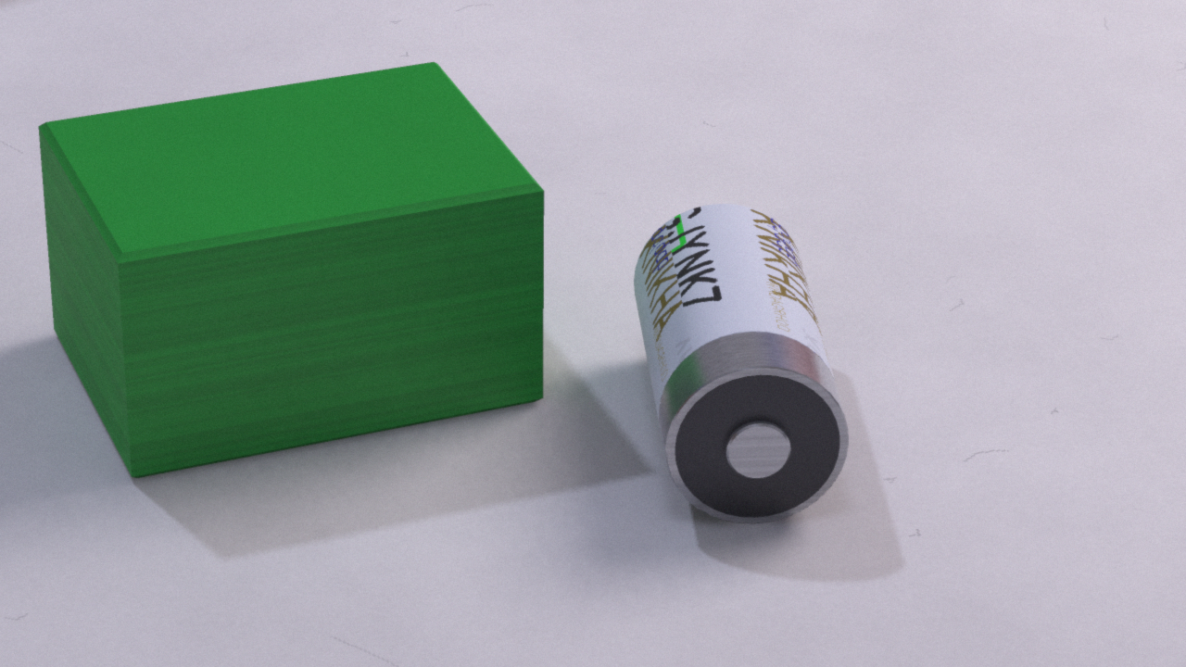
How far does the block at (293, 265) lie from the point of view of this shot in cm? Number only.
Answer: 48.6
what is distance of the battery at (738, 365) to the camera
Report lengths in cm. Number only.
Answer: 47.4
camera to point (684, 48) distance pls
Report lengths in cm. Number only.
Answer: 62.6
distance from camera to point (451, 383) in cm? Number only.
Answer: 50.6
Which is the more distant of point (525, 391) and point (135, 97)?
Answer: point (135, 97)
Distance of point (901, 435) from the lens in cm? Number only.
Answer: 50.7
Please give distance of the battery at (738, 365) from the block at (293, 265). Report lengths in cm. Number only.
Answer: 6.6
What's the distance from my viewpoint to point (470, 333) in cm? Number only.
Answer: 50.3
